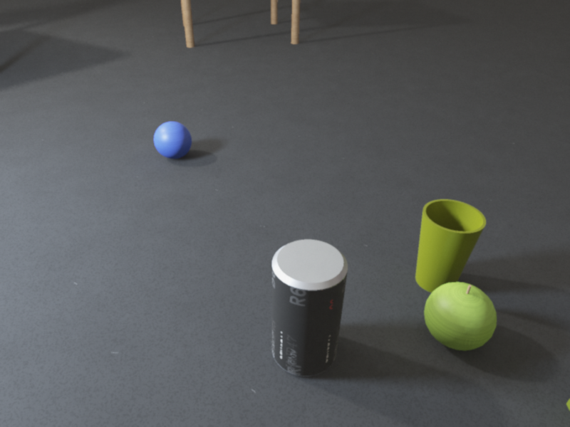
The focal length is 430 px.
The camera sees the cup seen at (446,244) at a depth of 0.462 meters.
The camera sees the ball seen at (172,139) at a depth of 0.747 meters.
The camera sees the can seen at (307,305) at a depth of 0.356 meters.
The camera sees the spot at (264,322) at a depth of 0.470 meters.
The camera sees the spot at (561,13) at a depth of 2.288 meters.
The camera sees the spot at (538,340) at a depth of 0.456 meters.
